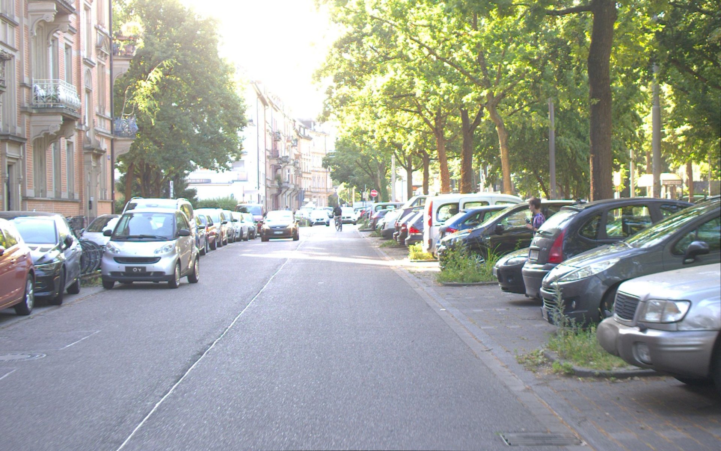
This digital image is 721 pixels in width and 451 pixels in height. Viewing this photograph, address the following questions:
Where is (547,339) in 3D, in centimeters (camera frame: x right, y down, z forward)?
(211, 132, 1435)

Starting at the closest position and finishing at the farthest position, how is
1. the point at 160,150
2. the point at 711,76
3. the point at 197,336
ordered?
the point at 197,336 < the point at 711,76 < the point at 160,150

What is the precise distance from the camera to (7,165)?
125 feet

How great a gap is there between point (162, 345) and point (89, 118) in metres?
31.1

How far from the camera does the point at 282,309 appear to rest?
1900cm

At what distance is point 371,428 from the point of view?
8993 mm

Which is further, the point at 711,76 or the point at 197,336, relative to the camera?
the point at 711,76

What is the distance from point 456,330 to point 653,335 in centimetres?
689

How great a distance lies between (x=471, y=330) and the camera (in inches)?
624

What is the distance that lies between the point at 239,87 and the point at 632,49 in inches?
2165

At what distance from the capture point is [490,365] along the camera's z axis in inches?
489

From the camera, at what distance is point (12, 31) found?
1539 inches

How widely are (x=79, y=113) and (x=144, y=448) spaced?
117 feet

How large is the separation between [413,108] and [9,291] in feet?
124

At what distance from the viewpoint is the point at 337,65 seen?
162ft

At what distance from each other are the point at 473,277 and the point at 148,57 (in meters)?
49.5

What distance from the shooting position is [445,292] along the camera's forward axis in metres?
22.3

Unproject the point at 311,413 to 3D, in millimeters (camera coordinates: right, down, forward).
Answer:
(-345, 1399, 9439)

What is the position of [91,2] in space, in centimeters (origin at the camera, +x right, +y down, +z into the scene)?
(-1046, -850, 5045)

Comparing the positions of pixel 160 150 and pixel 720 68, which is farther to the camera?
pixel 160 150

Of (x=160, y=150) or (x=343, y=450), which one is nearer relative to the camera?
(x=343, y=450)

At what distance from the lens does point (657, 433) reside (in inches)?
336

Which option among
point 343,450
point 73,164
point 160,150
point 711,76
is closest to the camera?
point 343,450
